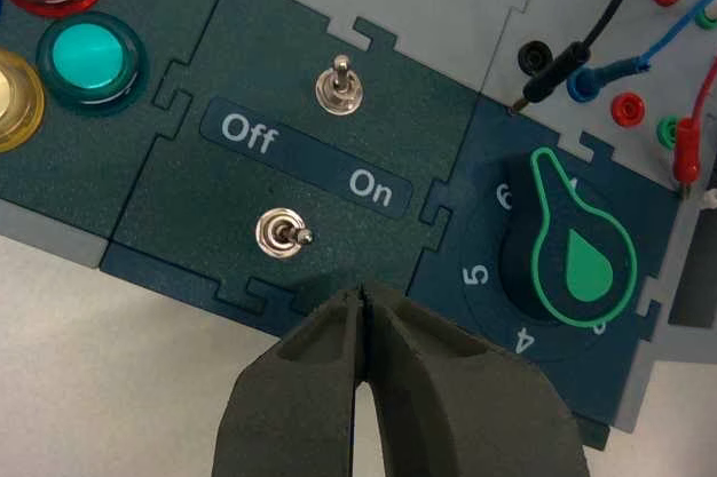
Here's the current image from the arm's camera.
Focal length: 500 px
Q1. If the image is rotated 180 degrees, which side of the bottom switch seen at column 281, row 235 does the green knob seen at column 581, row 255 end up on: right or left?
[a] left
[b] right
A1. a

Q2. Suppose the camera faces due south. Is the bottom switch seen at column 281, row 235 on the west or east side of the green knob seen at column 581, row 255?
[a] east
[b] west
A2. a

